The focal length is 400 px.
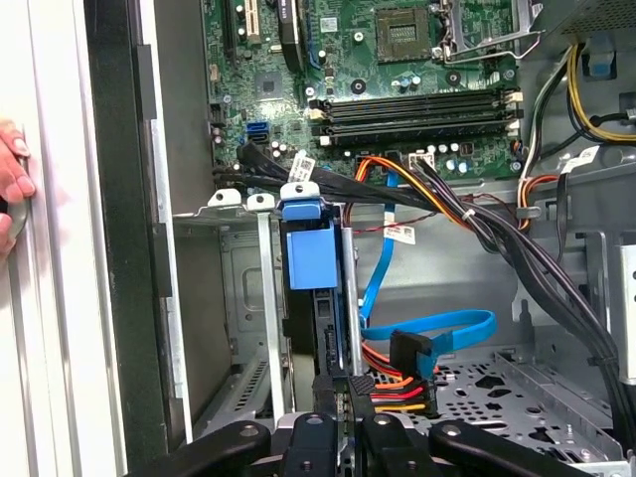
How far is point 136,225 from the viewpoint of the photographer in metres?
0.163

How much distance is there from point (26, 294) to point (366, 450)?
363mm

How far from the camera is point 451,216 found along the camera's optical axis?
10.25 inches

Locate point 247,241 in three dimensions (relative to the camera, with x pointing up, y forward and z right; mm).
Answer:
(1, 333, -57)

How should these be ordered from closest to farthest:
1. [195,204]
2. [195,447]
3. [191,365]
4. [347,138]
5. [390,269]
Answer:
[195,447] < [191,365] < [195,204] < [347,138] < [390,269]

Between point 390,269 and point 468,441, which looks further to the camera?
point 390,269

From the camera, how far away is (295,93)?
1.032ft

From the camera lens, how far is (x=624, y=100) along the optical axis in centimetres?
31.4

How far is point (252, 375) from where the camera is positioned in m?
0.286

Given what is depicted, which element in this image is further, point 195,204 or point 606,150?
point 606,150

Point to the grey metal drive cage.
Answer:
(260,299)

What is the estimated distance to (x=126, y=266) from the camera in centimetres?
16.3

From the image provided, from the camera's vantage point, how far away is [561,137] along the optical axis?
316mm

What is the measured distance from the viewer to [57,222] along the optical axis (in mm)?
345

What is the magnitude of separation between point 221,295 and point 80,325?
138mm

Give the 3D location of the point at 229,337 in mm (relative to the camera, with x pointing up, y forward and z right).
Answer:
(-80, 333, -73)

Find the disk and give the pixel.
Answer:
(310, 260)

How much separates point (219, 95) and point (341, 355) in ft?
0.765

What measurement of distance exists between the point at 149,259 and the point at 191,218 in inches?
1.43
